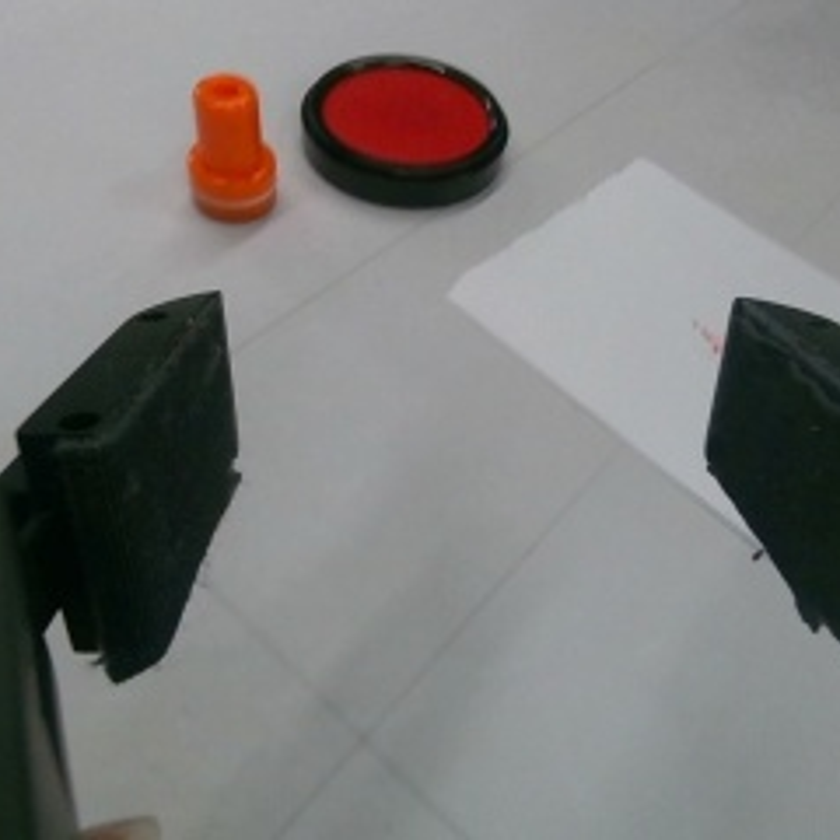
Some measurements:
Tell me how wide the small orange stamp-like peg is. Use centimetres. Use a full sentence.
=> The estimated width of the small orange stamp-like peg is 2.1 centimetres.
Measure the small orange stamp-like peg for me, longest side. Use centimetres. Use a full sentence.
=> Physically, the small orange stamp-like peg is about 3.9 centimetres in length.
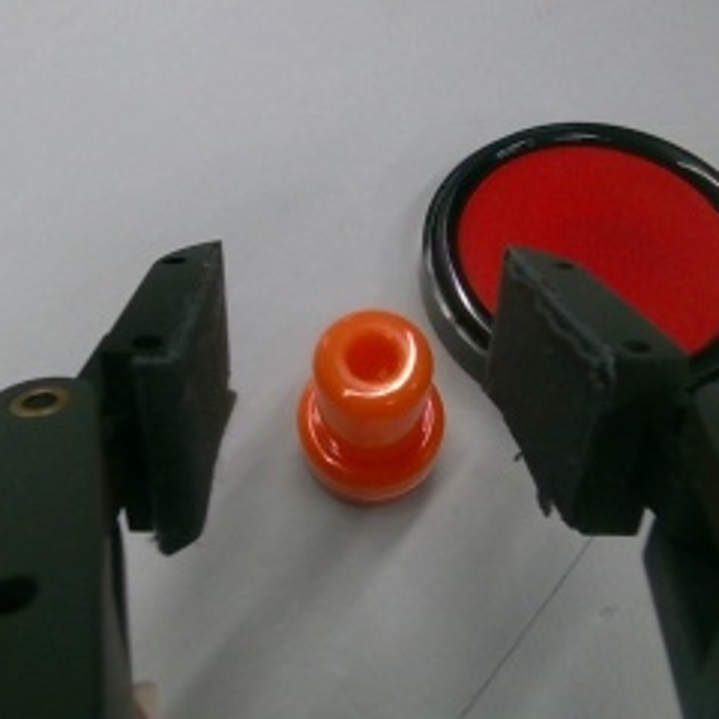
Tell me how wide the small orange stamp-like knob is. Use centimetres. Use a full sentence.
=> The estimated width of the small orange stamp-like knob is 2.5 centimetres.
